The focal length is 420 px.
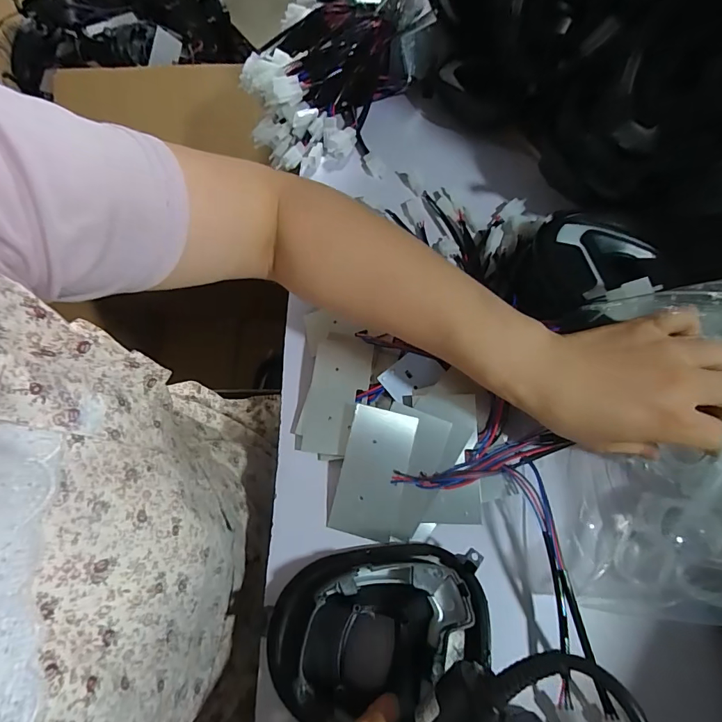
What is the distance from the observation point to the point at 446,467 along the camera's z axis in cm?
32.3

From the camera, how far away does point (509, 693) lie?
19.9 cm

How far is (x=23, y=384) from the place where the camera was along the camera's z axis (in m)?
0.178

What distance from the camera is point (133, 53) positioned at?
87.3cm

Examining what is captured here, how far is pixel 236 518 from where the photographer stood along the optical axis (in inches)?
13.66

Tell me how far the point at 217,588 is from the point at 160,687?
77 mm

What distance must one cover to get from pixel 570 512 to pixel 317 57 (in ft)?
1.802

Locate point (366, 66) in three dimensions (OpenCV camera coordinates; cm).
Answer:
(0.8, -35.3, 51.6)

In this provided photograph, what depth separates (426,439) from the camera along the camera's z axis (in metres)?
0.330

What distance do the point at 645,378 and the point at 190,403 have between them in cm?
42.1

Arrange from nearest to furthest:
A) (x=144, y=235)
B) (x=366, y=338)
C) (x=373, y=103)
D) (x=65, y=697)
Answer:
1. (x=65, y=697)
2. (x=144, y=235)
3. (x=366, y=338)
4. (x=373, y=103)

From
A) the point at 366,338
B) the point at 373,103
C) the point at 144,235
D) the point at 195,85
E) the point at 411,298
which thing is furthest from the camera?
the point at 195,85

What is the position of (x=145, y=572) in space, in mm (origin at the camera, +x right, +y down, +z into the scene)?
(-109, 107, 213)

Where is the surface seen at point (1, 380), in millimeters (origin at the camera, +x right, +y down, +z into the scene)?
(-143, 8, 171)

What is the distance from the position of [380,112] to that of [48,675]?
0.602 metres

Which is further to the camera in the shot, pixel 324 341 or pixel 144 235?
pixel 324 341

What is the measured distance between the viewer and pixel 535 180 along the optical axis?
499mm

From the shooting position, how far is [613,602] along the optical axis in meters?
0.308

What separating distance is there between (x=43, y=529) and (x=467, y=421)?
0.876 feet

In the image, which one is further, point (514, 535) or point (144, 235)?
point (514, 535)

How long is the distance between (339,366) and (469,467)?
13.6 centimetres

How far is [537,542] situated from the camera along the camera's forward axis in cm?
32.1

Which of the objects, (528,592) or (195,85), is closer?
(528,592)
